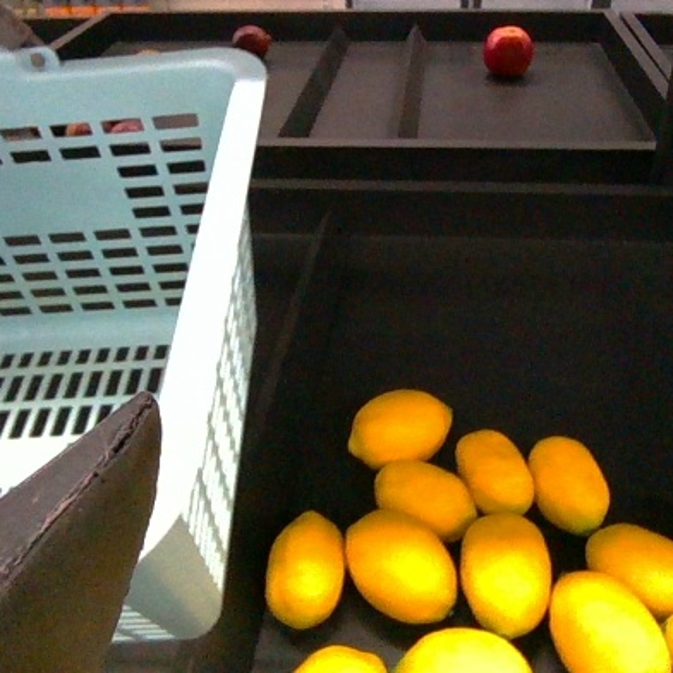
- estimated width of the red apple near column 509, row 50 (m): 0.10
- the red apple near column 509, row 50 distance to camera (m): 1.37
